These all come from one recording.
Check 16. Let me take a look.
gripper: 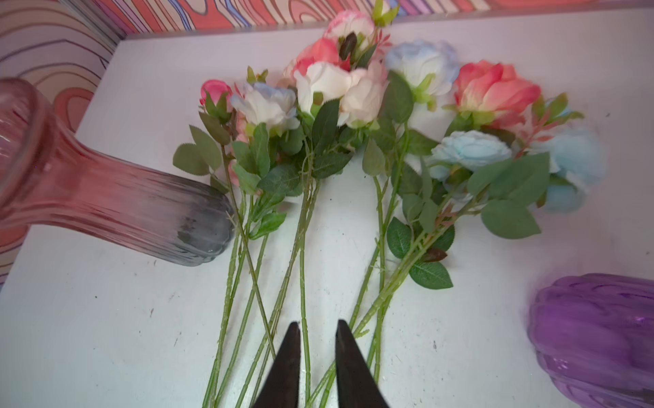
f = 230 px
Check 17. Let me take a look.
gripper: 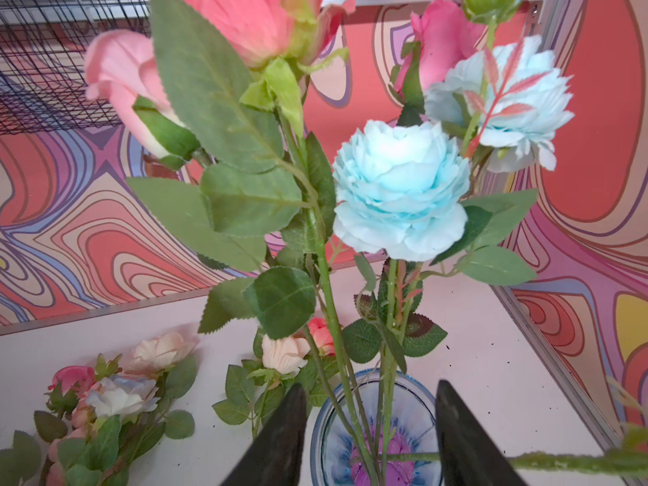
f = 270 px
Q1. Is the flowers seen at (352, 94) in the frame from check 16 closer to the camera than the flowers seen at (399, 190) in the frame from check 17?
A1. Nope

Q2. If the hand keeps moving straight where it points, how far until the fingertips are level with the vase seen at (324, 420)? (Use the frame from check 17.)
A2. 67mm

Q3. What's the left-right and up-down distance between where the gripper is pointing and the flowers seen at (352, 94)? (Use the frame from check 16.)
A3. Right by 44mm and up by 75mm

